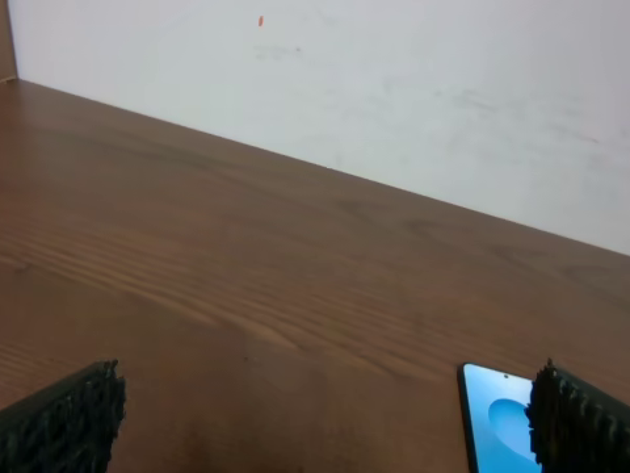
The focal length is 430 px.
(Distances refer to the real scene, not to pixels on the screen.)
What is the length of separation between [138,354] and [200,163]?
312 mm

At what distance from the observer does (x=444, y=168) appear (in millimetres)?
600

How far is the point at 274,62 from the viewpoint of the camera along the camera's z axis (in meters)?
0.575

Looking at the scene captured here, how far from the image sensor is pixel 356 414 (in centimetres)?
28.6

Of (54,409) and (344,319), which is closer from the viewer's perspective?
(54,409)

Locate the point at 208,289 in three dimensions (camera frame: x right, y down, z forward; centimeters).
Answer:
(-8.9, 4.4, 35.7)

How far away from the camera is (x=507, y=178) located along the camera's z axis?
1.930 feet

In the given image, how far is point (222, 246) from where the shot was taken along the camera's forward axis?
16.25 inches

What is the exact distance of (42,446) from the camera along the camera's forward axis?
7.3 centimetres

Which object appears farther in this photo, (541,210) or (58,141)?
(541,210)

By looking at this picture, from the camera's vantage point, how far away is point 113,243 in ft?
1.250

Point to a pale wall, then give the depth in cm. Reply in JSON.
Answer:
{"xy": [432, 92], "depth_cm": 55.1}

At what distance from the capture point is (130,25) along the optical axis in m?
0.591

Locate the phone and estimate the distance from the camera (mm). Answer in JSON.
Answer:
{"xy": [491, 414], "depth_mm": 299}

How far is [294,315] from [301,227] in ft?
0.460

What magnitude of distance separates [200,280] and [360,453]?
189mm

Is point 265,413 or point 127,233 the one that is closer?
point 265,413

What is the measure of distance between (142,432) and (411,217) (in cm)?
39.8

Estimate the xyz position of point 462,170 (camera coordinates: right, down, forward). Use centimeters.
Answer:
(20.8, -9.4, 59.4)
